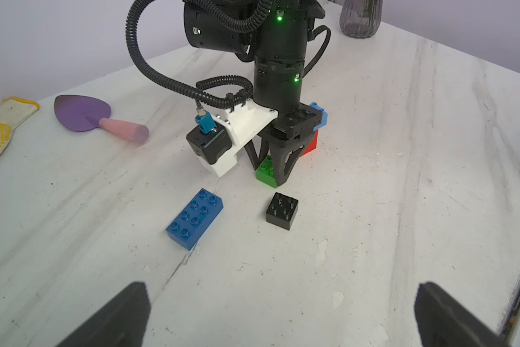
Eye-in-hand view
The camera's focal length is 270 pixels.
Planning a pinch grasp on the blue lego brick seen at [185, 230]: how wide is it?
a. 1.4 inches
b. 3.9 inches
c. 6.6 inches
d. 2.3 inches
a
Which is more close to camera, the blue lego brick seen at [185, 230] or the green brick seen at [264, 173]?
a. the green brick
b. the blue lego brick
b
